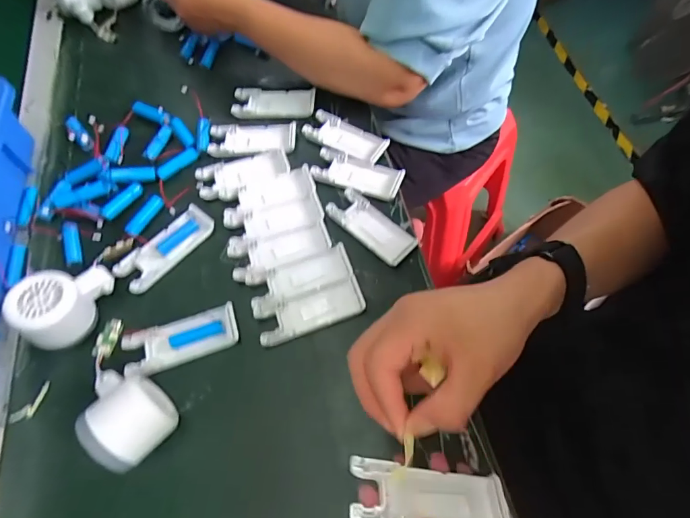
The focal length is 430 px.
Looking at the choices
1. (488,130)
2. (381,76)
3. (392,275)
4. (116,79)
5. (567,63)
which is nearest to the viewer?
(392,275)

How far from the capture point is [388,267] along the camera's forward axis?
1.463 feet

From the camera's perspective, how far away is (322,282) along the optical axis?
1.452ft

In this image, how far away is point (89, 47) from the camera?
2.192 ft

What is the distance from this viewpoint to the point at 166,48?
0.68 meters

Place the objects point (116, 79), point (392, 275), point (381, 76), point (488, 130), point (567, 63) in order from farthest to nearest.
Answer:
point (567, 63), point (488, 130), point (116, 79), point (381, 76), point (392, 275)

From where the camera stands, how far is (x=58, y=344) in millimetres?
420

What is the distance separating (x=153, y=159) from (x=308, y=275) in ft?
0.83

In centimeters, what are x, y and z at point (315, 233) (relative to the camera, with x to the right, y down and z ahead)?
(-3.1, -2.8, 47.2)

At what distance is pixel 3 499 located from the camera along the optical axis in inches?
14.60

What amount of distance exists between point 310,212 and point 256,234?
6.4cm

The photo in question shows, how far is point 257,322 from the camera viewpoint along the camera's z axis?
0.43m

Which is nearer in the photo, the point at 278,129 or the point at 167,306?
the point at 167,306

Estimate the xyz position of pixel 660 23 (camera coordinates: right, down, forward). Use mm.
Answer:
(1142, -850, 1459)

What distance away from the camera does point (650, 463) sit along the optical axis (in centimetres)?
32.7

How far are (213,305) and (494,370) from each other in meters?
0.29

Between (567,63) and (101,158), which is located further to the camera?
(567,63)

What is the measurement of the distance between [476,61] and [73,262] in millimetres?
559

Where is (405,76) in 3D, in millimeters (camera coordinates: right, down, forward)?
(73, -215, 501)

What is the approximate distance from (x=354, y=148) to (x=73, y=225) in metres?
0.33

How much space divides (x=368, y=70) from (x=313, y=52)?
7.7 centimetres

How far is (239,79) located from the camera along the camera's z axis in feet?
2.23

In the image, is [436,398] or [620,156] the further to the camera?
[620,156]
